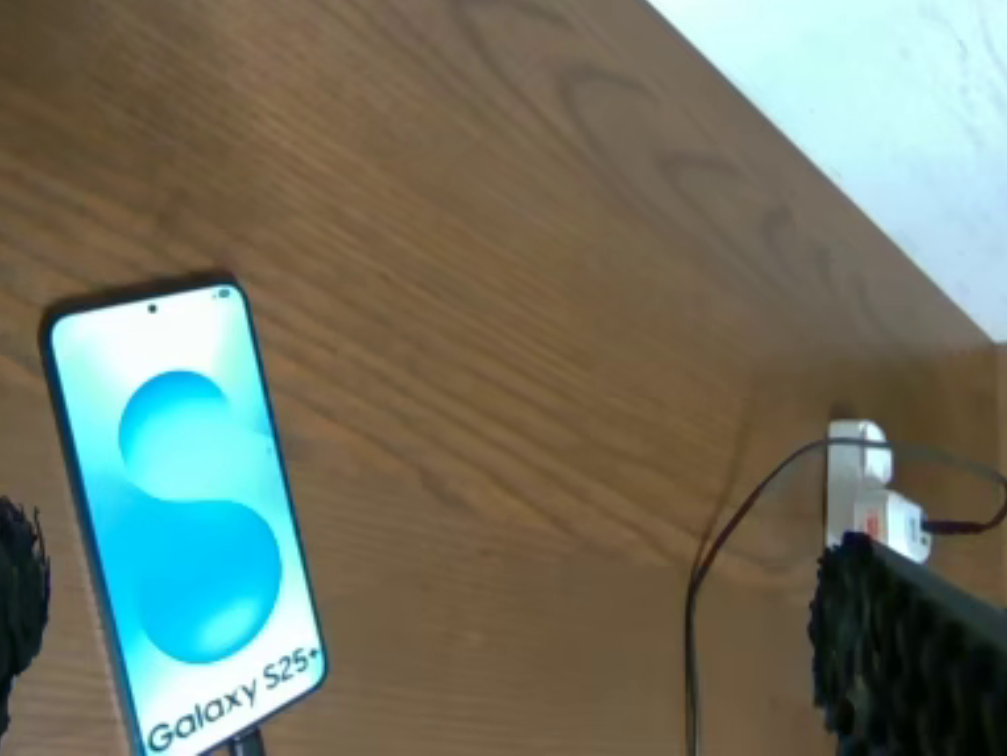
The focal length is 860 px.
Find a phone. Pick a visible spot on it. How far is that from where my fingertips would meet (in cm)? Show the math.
Where the fingertips would meet: at (420, 586), depth: about 9.5 cm
Phone: at (148, 346), depth: about 29.5 cm
Ahead = object depth - fingertip depth = 29.5 - 9.5 = 20.0 cm
Right of the fingertips: about -9.5 cm
Down from the fingertips: about -1.2 cm
Straight-line distance = sqrt(ahead^2 + right^2 + down^2) = sqrt(20.0^2 + (-9.5)^2 + (-1.2)^2) = 22.2 cm
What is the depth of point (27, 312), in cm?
27.7
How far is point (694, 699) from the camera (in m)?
0.494
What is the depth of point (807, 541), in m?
0.617
